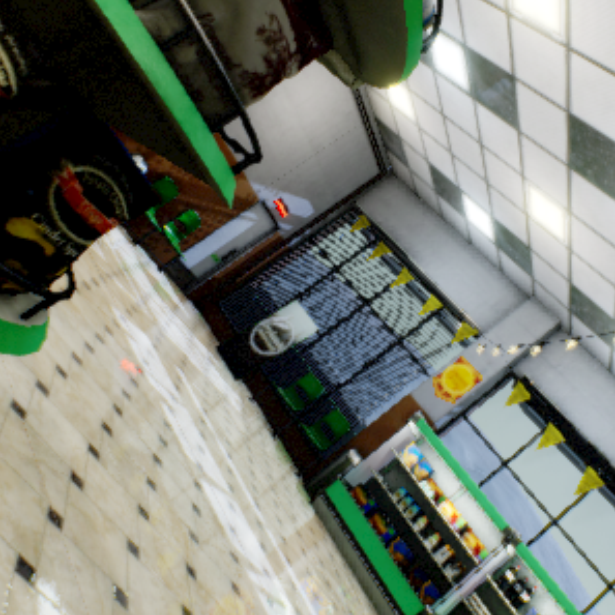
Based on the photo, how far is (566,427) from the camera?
1022 centimetres

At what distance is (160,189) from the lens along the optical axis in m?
11.3

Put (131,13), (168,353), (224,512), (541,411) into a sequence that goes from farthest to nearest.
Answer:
1. (541,411)
2. (168,353)
3. (224,512)
4. (131,13)

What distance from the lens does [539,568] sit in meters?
8.62

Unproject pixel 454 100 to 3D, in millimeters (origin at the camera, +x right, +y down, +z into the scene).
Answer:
(2123, -2982, 9026)

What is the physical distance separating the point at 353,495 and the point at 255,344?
131 inches

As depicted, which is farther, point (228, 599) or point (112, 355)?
point (112, 355)

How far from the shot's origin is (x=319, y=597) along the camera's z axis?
665 cm

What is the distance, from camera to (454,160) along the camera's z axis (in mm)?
10500

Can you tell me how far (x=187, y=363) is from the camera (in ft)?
28.0

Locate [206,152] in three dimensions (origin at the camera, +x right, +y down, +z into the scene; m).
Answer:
(-0.21, -0.35, 1.47)

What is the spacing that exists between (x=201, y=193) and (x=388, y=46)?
10.5 metres

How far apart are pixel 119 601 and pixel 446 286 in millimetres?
10004

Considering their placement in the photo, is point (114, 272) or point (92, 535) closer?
point (92, 535)

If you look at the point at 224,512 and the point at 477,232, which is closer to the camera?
the point at 224,512

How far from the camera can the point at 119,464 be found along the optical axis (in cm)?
412

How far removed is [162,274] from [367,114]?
4.87 meters

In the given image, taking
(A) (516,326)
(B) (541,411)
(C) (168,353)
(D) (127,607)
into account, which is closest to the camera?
(D) (127,607)

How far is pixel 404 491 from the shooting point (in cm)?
1009

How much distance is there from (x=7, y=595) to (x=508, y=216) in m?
8.99

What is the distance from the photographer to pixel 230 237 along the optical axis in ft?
43.1

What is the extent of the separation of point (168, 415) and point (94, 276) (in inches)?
71.9

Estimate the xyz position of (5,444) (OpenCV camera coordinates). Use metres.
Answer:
(-1.25, 0.55, 3.06)
